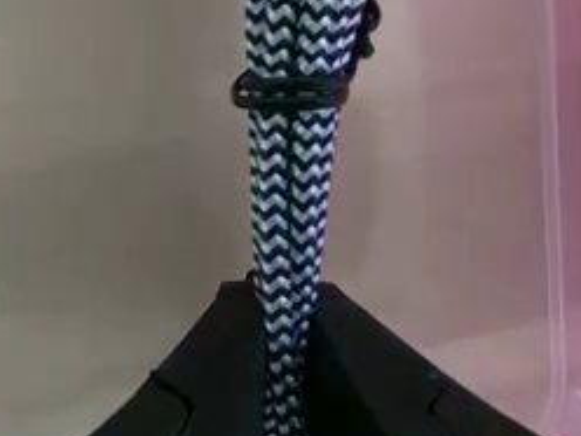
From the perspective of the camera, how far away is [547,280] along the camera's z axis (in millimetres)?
142

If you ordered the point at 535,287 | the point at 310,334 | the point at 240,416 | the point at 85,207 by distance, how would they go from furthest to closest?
the point at 535,287 > the point at 85,207 > the point at 310,334 > the point at 240,416

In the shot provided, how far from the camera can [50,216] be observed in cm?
11.0

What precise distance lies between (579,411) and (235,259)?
77mm

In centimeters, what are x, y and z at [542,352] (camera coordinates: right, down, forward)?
(4.6, 2.5, 14.6)

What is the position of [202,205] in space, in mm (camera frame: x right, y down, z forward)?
(-14, -2, 118)

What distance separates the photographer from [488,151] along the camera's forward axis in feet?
0.428

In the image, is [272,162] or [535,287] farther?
[535,287]

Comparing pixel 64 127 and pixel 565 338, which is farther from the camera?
pixel 565 338

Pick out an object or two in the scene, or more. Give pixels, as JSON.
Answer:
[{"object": "black-and-white braided cable", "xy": [284, 62]}]

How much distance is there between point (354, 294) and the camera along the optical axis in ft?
0.428

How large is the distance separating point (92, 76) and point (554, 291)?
0.297ft

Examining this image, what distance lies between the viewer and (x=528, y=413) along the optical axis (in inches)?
5.89

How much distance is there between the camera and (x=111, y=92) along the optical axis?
0.108 m

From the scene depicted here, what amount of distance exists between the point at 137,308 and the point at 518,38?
75mm

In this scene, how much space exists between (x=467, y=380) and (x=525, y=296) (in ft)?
0.060

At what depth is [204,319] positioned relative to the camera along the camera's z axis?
91mm

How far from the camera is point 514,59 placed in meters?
0.127
